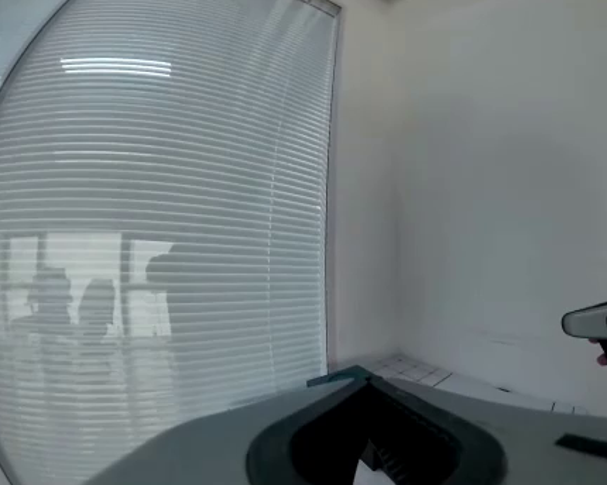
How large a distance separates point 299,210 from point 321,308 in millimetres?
275

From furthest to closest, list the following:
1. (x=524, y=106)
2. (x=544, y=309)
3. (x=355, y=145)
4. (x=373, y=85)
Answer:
1. (x=373, y=85)
2. (x=355, y=145)
3. (x=524, y=106)
4. (x=544, y=309)

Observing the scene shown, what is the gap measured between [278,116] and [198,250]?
1.391 ft

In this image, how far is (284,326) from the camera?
0.533 metres

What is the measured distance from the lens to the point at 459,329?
1.476 feet

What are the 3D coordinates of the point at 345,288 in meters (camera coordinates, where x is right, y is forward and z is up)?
(0.117, 0.594, -0.131)

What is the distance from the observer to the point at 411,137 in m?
0.703

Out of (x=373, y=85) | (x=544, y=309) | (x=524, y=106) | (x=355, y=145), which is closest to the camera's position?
(x=544, y=309)

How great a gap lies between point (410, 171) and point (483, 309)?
533 mm

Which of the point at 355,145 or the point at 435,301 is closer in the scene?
the point at 435,301

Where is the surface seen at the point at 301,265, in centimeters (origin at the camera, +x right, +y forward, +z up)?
(-0.7, 57.7, -6.2)

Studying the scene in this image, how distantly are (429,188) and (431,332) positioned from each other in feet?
1.547

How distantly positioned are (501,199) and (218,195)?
700mm

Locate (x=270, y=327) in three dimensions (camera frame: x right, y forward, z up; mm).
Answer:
(-90, 520, -211)

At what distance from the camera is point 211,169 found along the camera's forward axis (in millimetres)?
517

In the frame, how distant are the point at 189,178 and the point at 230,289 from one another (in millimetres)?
274

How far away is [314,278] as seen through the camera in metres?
0.583

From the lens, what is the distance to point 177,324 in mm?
439

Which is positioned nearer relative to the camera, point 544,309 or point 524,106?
point 544,309

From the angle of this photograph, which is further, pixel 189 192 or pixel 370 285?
pixel 370 285

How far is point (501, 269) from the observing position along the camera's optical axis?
37.1 centimetres

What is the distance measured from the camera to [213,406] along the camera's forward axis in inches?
16.81

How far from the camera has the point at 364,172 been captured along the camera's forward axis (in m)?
0.681
